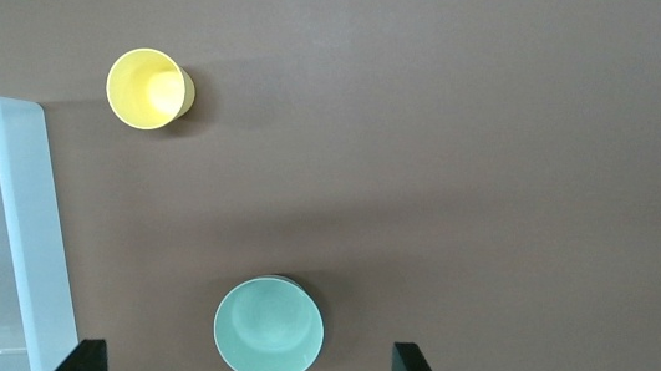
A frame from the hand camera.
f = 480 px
Prompt: Moving the cup away from the photo's centre by pulling: which side is the puller on, right or left?
Response: left

Prompt: If only the gripper can be moved, which way, left or right, should it go in the camera image to line up with the cup?
Response: left

